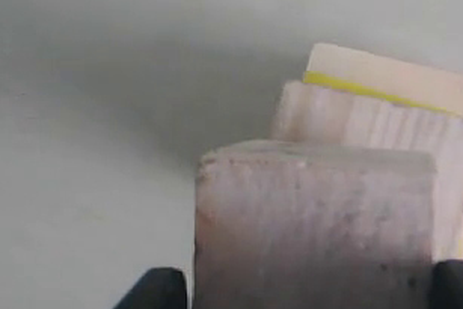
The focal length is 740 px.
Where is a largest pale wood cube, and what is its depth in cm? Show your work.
Pixel: (312, 234)
Edge pixels: (195, 271), (429, 283)
Span in the image = sqrt((429 - 195)^2 + (283 - 271)^2) = 234 px
Physical span: about 3.5 cm
Depth = focal length * physical span / span in the image = 740 * 3.5 / 234 = 11.1 cm
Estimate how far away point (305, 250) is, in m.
0.111
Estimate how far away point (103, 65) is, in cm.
39.4
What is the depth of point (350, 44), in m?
0.363
